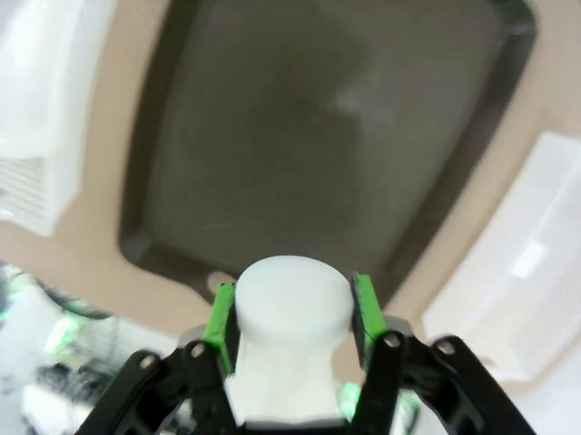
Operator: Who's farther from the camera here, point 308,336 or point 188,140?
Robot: That's point 188,140.
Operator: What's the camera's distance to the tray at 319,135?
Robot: The camera is 27.6 cm from the tray at 319,135.
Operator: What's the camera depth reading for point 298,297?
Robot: The camera is 13.3 cm from point 298,297.
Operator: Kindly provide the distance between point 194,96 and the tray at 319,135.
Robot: Close to 11.2 cm.
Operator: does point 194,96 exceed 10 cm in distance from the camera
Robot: Yes.
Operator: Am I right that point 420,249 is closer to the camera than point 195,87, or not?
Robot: No.
